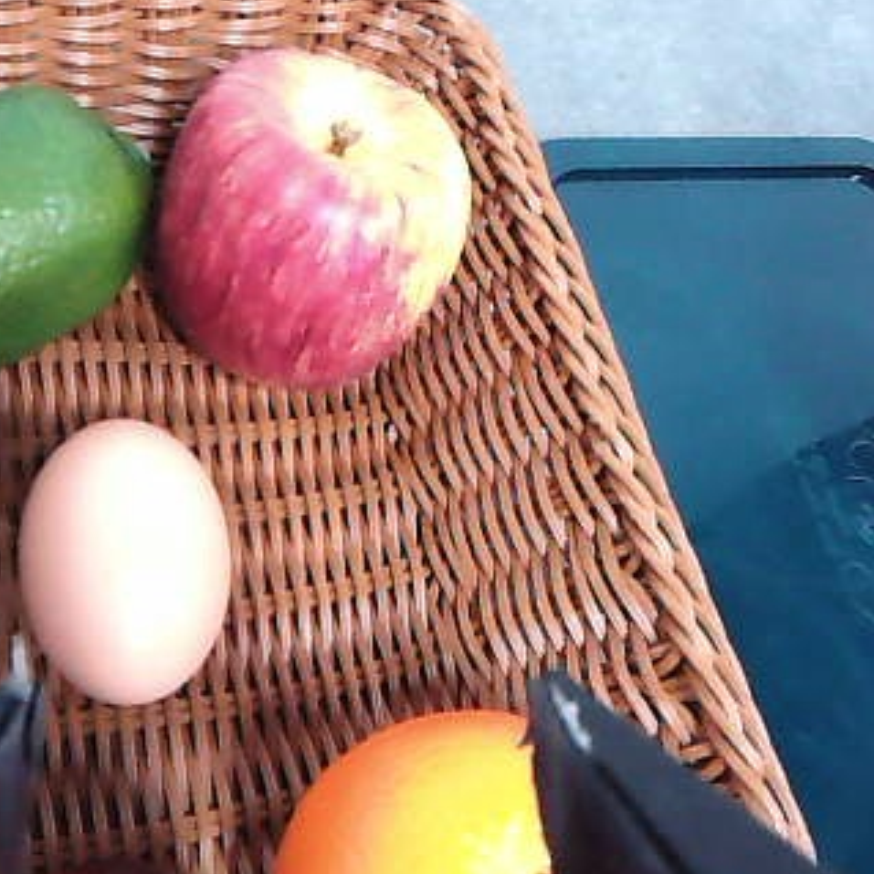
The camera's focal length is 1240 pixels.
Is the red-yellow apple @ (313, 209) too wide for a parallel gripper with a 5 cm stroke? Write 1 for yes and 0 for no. 1
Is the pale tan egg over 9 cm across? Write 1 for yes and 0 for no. 0
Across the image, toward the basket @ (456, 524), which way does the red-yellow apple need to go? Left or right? right
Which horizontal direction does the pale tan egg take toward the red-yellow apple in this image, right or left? right
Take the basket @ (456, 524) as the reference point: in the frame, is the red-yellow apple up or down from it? up
